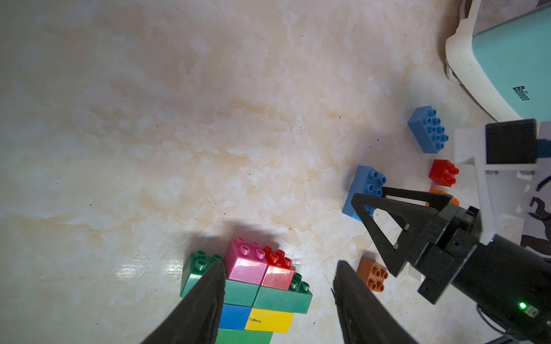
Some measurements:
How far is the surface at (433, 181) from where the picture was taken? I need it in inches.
12.7 inches
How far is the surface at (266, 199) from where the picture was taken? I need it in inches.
8.1 inches
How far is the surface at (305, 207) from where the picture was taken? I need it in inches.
8.9 inches
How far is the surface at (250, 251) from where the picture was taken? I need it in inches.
7.2 inches
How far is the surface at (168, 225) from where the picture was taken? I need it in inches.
6.7 inches
